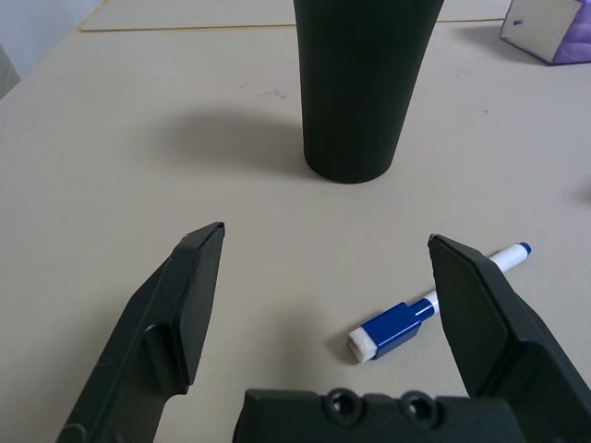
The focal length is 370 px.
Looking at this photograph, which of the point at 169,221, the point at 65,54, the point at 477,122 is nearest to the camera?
the point at 169,221

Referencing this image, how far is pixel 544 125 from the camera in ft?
0.953

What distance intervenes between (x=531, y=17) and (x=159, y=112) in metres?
0.398

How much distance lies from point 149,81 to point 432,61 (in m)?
0.299

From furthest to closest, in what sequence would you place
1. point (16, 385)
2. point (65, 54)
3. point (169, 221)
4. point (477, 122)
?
point (65, 54) → point (477, 122) → point (169, 221) → point (16, 385)

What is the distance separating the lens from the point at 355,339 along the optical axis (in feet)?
0.519

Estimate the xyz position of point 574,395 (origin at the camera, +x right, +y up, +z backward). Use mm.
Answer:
(52, -32, -67)

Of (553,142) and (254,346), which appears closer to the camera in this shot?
(254,346)

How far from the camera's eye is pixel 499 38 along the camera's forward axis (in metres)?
0.419

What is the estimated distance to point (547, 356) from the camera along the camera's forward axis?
7.4 centimetres

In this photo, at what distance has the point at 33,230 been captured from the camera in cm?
22.9

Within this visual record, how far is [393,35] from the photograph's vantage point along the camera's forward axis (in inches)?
6.58

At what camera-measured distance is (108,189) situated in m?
0.255

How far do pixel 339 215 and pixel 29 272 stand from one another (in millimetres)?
183

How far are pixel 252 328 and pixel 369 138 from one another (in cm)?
12.6

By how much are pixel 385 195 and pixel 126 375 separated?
20.0cm

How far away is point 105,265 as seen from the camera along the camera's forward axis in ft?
0.679

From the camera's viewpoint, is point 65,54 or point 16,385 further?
point 65,54

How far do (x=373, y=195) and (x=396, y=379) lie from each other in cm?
12.0

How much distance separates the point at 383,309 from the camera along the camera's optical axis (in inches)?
7.11

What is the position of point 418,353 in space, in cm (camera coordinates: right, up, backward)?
(5.6, -5.9, -16.5)

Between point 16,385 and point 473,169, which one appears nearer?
point 16,385

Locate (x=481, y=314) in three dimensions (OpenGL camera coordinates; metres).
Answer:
(0.047, -0.023, -0.091)
